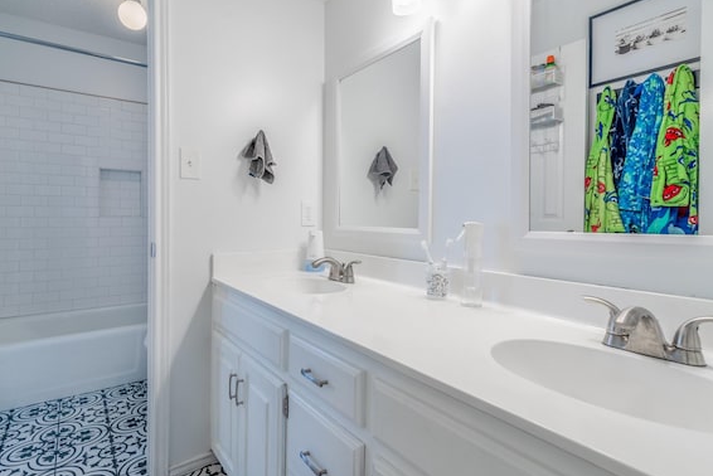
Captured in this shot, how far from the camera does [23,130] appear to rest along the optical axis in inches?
106

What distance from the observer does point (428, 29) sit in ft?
4.47

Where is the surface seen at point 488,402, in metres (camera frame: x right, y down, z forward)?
(0.19, 0.23, 0.52)

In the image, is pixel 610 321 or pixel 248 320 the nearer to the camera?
pixel 610 321

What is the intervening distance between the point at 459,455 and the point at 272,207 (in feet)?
4.82

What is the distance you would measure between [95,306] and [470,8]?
10.6 ft

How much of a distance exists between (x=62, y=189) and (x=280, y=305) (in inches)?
104

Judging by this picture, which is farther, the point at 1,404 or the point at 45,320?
the point at 45,320

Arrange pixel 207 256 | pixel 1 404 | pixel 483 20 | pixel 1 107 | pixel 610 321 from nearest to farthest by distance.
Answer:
pixel 610 321, pixel 483 20, pixel 207 256, pixel 1 404, pixel 1 107

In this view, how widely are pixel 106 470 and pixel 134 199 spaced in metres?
2.12

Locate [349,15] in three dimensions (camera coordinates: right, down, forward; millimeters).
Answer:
(-32, -1069, 1814)

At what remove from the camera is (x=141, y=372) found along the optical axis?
8.32 ft

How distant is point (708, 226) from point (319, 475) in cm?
102

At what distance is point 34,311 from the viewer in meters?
2.72

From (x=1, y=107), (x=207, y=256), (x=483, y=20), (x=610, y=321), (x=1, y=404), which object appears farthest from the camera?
(x=1, y=107)

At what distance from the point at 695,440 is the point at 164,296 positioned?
165 cm

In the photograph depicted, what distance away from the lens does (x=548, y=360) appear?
80 centimetres

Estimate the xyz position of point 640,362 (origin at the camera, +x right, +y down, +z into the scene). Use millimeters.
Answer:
(541, 237, 698)

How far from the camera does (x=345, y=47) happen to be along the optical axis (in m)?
1.84

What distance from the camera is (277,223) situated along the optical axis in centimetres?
186

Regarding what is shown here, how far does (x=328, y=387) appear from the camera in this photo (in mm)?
894

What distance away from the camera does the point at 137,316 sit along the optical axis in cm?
306

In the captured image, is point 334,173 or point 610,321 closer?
point 610,321
